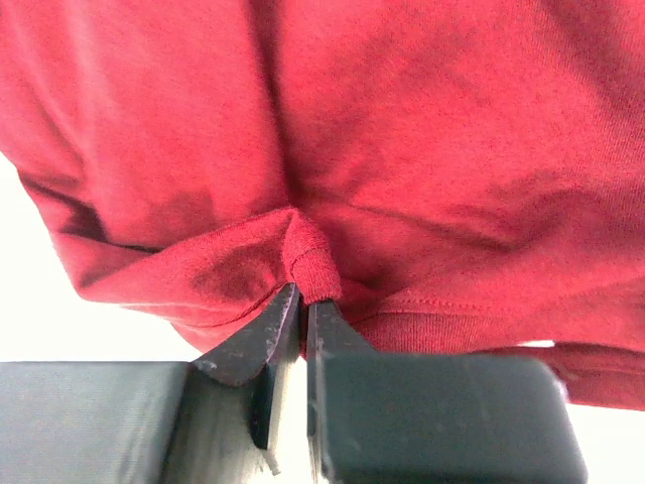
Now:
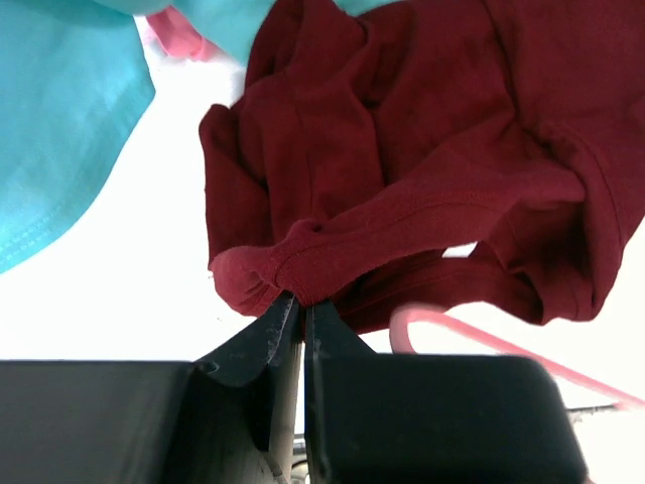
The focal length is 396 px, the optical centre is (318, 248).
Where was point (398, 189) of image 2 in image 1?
moved
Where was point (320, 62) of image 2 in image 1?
out of view
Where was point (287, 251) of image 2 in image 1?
moved
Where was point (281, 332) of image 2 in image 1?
on the gripper
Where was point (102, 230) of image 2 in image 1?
out of view
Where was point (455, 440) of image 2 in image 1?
on the gripper
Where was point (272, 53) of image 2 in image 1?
out of view
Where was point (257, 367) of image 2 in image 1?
on the gripper
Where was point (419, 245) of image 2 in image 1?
moved
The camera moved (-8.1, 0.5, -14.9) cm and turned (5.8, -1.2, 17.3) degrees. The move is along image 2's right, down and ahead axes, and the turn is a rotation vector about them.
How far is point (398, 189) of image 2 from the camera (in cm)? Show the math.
Same point in image 1: it moved, so can't triangulate
Depth by eye ~ 16.2 cm
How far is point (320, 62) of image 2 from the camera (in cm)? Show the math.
Same point in image 1: out of view, so can't triangulate
Depth by eye ~ 23.0 cm
